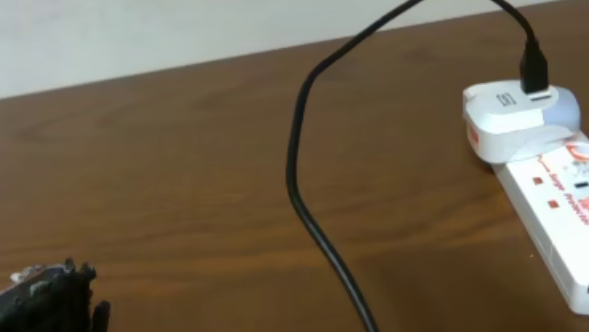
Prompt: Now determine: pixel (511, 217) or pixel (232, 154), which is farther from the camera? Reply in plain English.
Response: Pixel (232, 154) sits farther back.

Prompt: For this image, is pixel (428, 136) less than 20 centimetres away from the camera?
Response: no

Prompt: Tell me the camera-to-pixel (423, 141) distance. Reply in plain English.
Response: 41.9 centimetres.

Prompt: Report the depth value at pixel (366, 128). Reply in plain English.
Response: I'd say 44.9 centimetres.

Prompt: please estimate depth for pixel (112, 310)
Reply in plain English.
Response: Somewhere near 34.8 centimetres.

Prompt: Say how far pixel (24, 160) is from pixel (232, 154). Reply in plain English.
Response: Approximately 22.2 centimetres.

